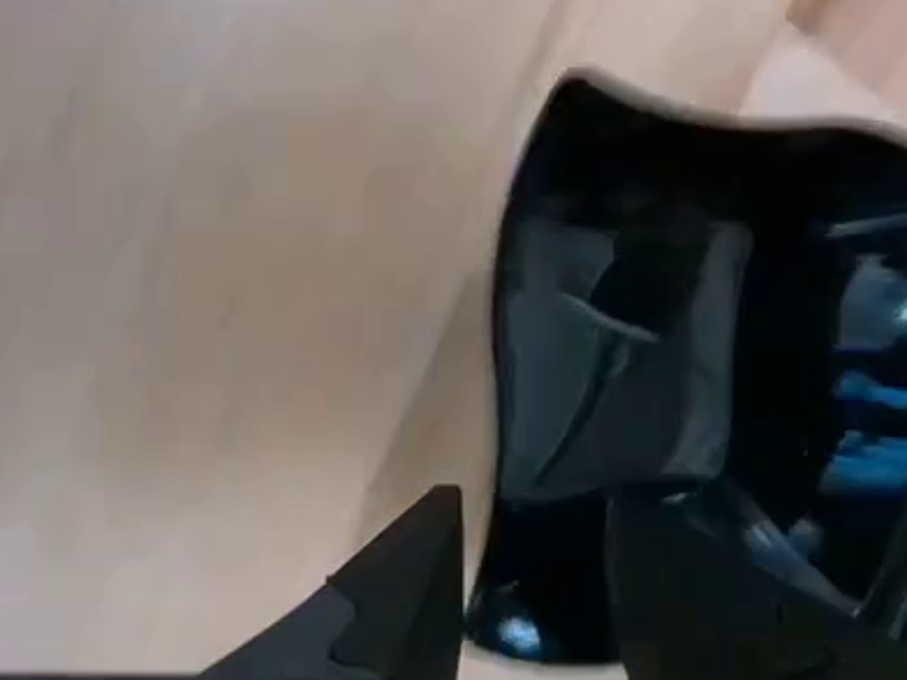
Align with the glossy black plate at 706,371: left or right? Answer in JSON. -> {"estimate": "right"}
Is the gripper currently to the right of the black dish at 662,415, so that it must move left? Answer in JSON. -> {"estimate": false}
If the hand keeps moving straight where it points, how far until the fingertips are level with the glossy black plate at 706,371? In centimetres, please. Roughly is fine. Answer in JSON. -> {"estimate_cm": 3}
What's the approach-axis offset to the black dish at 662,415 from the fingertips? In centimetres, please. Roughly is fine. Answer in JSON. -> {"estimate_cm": 3}
